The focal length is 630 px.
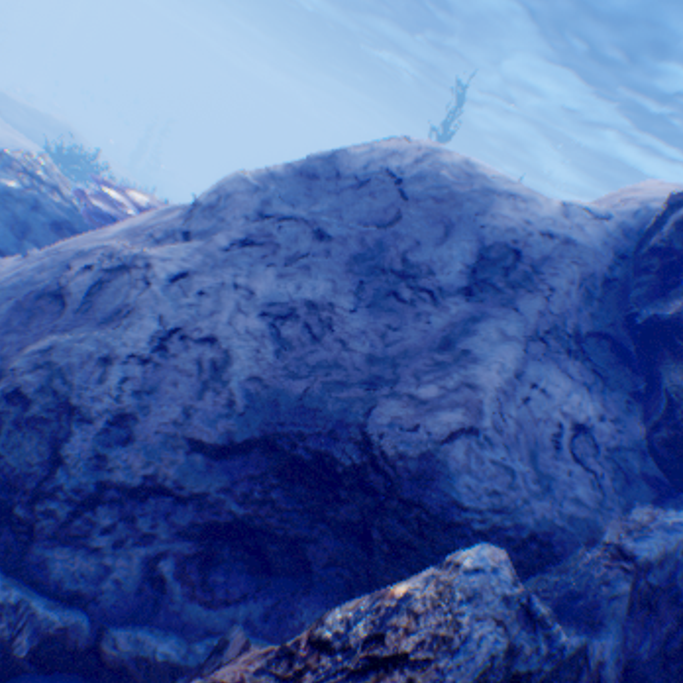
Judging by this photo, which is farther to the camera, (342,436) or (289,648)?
(342,436)

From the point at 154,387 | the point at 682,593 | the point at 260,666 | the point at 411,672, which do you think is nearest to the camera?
the point at 411,672

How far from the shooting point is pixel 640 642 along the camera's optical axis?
3664mm

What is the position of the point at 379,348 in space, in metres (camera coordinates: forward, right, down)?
(4.70, 0.28, 0.05)

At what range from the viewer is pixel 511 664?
2654mm

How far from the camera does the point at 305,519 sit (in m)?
4.58

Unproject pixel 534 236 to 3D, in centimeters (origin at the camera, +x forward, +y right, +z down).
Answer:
(512, 157, -86)

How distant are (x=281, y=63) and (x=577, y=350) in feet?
174

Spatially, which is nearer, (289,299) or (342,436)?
(342,436)

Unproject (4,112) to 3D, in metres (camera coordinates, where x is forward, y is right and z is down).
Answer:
(23.04, -12.41, -8.43)

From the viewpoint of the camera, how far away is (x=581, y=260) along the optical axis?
5.01 m

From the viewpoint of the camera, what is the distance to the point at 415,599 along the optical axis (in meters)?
2.84

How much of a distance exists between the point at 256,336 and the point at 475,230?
2.00 meters

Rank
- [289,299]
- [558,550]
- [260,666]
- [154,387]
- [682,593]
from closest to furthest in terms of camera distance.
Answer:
[260,666], [682,593], [558,550], [154,387], [289,299]

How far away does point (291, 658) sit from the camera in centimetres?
285

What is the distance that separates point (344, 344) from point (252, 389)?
77 cm

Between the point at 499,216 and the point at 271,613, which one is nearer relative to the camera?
the point at 271,613

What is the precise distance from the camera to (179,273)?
4914mm

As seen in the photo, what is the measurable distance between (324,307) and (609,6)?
1460 centimetres

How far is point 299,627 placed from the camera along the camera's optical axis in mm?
4426

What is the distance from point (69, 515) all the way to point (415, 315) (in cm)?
283

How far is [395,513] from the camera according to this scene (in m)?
4.15

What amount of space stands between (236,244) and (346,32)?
29.8 metres
